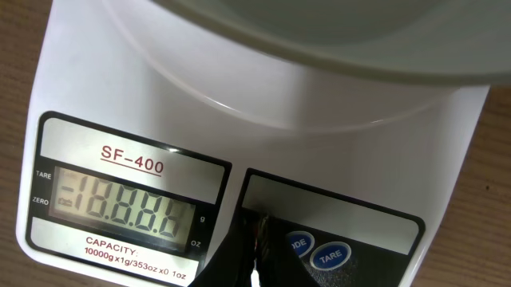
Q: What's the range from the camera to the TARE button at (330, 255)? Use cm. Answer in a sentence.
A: In this image, the depth of the TARE button at (330, 255) is roughly 10cm.
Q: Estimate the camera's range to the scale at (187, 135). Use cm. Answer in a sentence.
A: Measured from the camera, the scale at (187, 135) is 9cm away.
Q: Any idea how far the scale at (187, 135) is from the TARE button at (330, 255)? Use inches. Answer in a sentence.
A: The direct distance between the scale at (187, 135) and the TARE button at (330, 255) works out to 3in.
